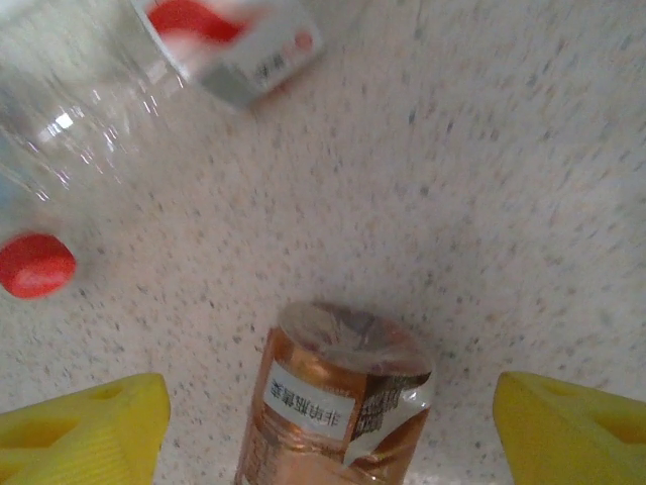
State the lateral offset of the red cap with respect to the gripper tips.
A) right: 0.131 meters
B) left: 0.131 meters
B) left: 0.131 meters
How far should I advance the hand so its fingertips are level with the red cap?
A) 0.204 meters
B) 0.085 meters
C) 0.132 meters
B) 0.085 meters
